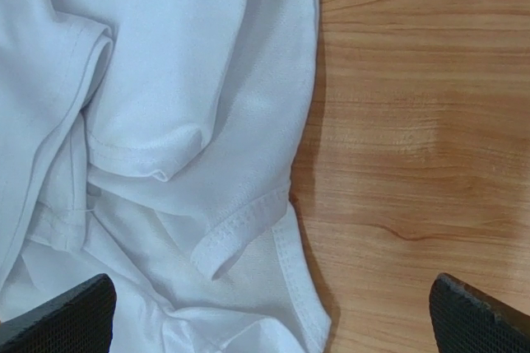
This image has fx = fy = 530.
Prompt: Measured only along the gripper's pointing direction, how far away from the fingertips is the shirt at (67, 148) in millimetres? Leave out the unit.
Response: 116

